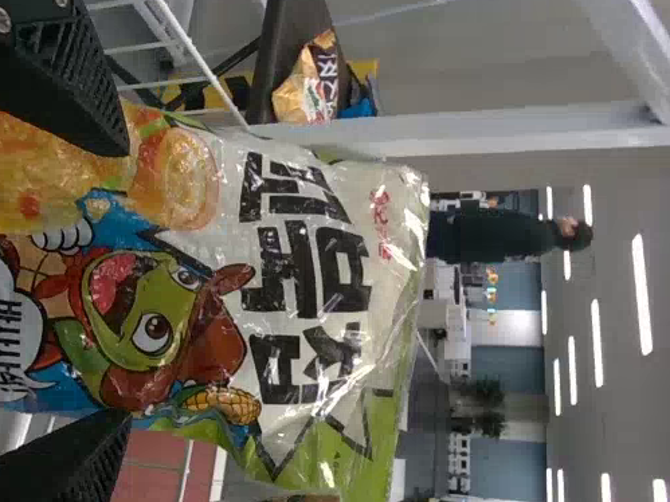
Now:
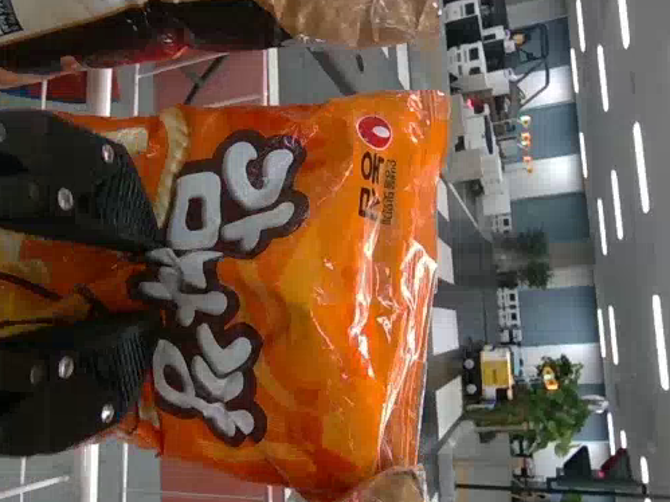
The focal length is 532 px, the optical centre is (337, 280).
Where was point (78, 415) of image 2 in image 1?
out of view
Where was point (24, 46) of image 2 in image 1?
out of view
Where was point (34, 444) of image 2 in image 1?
out of view
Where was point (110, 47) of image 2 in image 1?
out of view
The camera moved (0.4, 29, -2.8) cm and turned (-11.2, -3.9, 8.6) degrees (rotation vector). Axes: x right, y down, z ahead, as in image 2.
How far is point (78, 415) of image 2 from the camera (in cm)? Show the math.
In image 1: out of view, so can't triangulate
Estimated depth: about 13.3 cm
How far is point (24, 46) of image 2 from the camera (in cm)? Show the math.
In image 1: out of view, so can't triangulate
Estimated depth: about 19.9 cm
